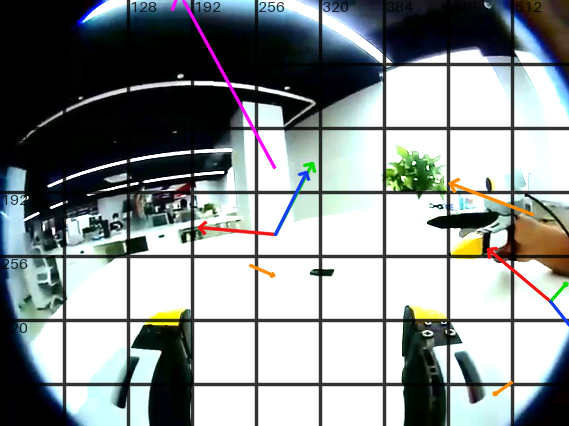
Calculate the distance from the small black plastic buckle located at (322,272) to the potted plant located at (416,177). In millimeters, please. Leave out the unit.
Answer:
720
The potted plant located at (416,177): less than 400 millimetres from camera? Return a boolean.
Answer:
false
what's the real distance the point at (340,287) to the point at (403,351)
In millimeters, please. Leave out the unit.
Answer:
192
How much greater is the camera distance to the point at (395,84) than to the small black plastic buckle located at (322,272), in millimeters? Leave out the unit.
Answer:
1497
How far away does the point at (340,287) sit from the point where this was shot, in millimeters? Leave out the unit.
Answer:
261
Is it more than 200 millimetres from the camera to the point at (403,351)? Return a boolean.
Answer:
false
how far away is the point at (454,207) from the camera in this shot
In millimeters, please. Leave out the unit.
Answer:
862
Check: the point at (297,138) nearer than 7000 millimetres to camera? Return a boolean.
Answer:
true
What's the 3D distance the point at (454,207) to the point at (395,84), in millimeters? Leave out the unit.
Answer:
2121
